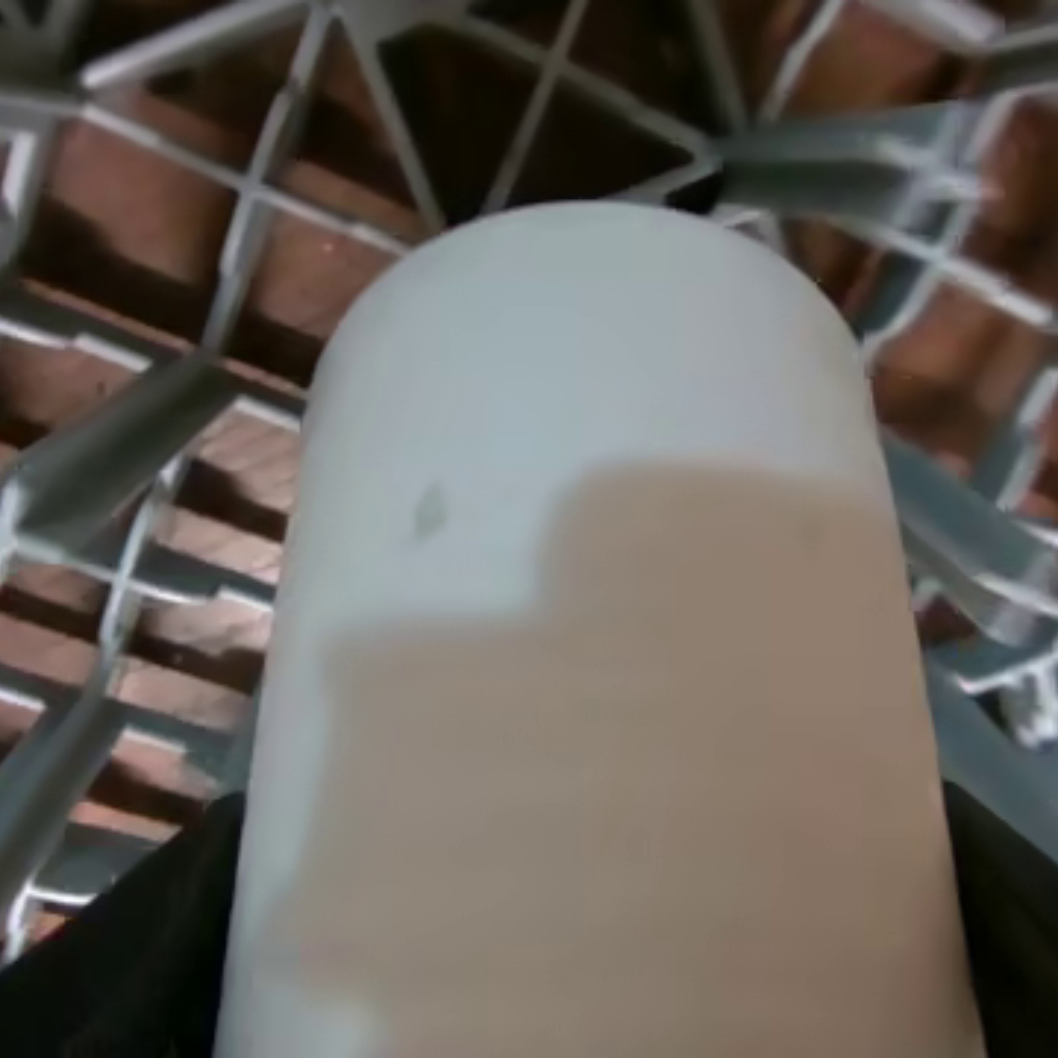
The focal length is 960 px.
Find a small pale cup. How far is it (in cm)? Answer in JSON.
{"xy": [583, 559], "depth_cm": 7.3}
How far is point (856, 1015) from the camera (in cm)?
6.5
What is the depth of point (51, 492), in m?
0.108
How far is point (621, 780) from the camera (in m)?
0.066
